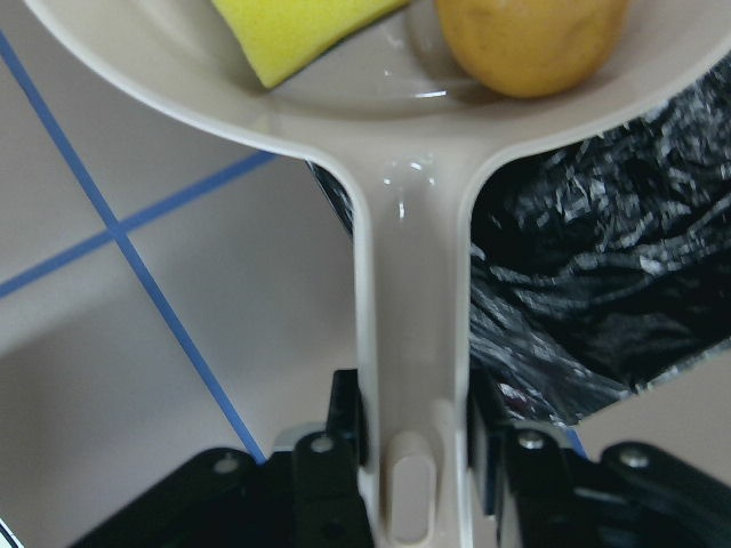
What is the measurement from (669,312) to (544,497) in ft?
1.021

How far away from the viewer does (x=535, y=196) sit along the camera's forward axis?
32.9 cm

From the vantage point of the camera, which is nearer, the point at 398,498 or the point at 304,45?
the point at 398,498

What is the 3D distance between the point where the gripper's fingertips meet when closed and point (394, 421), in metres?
0.014

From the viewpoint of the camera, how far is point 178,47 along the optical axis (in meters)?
0.172

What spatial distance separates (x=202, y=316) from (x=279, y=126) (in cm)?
27.6

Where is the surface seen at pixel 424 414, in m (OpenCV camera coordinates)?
(0.014, 0.039, 0.147)

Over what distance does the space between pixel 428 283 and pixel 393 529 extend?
0.070 m

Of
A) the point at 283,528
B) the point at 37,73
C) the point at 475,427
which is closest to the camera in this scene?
the point at 283,528

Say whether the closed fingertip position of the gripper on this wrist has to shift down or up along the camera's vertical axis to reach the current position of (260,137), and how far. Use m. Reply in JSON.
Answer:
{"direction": "up", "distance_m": 0.074}

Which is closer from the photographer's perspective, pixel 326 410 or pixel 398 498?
pixel 398 498

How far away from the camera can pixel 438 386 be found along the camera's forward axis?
14.6cm

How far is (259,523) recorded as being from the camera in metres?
0.101

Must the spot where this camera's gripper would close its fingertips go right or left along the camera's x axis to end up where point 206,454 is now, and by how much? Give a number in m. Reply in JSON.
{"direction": "left", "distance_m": 0.046}

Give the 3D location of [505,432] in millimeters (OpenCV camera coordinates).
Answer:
(29, 36, 120)

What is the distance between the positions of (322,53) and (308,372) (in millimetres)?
277

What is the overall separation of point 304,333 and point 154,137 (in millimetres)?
175

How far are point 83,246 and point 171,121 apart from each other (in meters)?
0.113

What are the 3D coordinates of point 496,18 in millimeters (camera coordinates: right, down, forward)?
(36, -75, 158)

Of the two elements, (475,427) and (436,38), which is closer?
(475,427)

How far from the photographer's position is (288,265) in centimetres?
39.1

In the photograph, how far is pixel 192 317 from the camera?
1.317ft

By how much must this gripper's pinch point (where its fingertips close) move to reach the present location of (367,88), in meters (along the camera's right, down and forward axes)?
(-0.014, -0.103, 0.027)

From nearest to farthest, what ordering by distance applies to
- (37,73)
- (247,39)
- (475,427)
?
(475,427)
(247,39)
(37,73)

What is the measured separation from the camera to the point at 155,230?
0.387 metres

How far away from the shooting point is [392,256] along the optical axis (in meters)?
0.143

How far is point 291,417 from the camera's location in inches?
16.52
